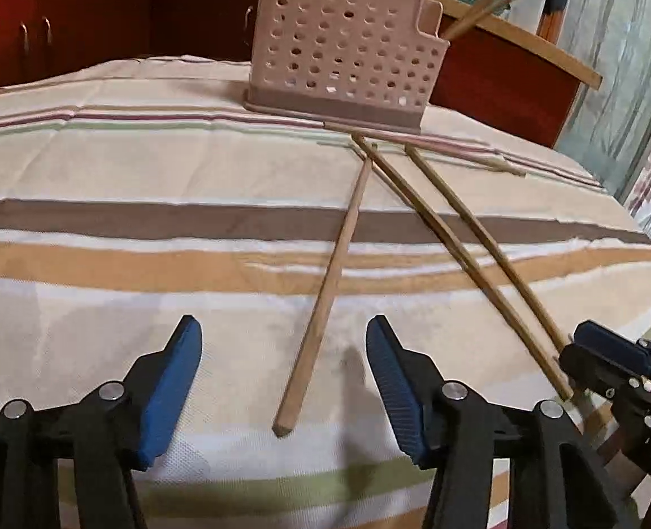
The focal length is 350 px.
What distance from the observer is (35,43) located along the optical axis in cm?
40.4

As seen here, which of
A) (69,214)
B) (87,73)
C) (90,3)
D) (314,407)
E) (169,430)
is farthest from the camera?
(90,3)

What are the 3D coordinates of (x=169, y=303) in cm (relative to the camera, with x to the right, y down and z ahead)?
(-6.3, 1.7, 13.1)

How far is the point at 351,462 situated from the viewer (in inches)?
4.14

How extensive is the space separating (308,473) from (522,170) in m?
0.379

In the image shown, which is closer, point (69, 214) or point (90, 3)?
point (69, 214)

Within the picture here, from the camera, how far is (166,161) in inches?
7.93

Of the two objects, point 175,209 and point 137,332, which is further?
point 175,209

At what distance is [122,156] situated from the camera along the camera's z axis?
7.67 inches

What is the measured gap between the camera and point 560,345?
16.5cm

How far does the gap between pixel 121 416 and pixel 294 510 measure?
0.061 meters

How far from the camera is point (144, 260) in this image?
0.142 meters

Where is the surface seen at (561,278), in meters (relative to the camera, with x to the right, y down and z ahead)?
(0.176, 0.014, 0.215)

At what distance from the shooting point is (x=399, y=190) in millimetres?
240

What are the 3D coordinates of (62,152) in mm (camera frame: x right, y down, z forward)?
(-184, -77, 184)

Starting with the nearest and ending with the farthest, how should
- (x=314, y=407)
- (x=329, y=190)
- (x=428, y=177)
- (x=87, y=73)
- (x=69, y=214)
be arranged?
1. (x=314, y=407)
2. (x=69, y=214)
3. (x=329, y=190)
4. (x=428, y=177)
5. (x=87, y=73)

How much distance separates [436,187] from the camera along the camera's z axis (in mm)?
259

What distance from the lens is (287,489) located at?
94 millimetres

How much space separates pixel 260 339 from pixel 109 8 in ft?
2.935

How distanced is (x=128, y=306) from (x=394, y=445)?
0.116m

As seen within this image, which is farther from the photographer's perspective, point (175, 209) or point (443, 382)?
point (175, 209)

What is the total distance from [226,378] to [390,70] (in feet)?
0.948

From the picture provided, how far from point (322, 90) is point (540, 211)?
0.235 metres
